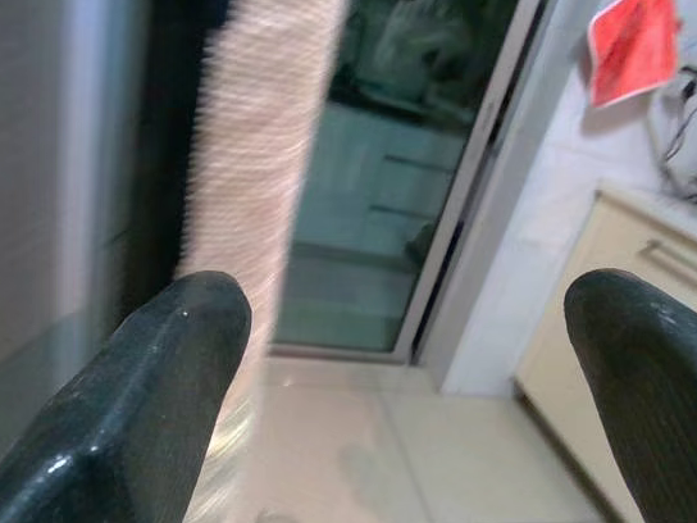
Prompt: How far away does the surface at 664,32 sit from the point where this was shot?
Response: 1049 mm

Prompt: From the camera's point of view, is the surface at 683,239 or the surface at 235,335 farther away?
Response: The surface at 683,239

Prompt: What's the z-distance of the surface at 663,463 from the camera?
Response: 68 mm

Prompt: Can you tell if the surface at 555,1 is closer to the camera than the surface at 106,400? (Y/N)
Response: N

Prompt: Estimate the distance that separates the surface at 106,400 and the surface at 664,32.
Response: 1299 mm

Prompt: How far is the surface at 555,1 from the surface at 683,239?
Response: 593 mm

